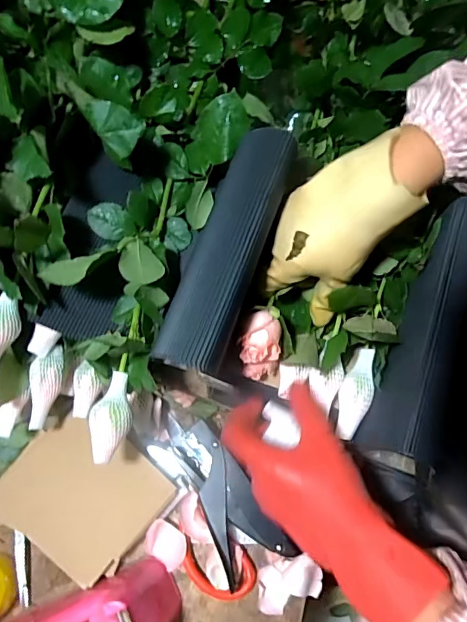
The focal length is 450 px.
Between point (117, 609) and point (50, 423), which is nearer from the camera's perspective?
point (117, 609)

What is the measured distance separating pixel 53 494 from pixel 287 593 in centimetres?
24.9

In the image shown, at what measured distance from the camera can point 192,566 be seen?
43.5 cm

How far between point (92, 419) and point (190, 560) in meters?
0.172

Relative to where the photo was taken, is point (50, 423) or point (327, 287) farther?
point (50, 423)

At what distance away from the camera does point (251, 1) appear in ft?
1.760

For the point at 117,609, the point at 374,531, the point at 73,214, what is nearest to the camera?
the point at 374,531

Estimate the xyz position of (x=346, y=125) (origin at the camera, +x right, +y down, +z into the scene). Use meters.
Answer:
(0.121, -0.199, 0.487)

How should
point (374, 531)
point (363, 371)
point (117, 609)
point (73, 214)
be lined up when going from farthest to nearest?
point (73, 214)
point (363, 371)
point (117, 609)
point (374, 531)

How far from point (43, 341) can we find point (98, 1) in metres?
0.330

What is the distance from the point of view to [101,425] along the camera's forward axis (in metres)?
0.392

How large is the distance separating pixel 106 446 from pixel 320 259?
243mm

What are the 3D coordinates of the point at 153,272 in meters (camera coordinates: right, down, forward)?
(-0.068, -0.033, 0.388)

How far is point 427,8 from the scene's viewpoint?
0.559 m

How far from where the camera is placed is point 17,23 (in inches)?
18.00

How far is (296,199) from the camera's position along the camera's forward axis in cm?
38.3

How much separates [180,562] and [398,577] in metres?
0.220

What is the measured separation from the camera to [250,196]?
0.363m

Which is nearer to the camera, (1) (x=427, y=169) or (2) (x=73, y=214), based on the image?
(1) (x=427, y=169)

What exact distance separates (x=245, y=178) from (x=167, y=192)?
12.4cm

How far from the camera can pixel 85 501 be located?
460 mm

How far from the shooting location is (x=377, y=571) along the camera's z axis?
30.4 cm

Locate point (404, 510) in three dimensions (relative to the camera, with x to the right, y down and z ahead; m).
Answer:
(0.161, 0.189, 0.427)
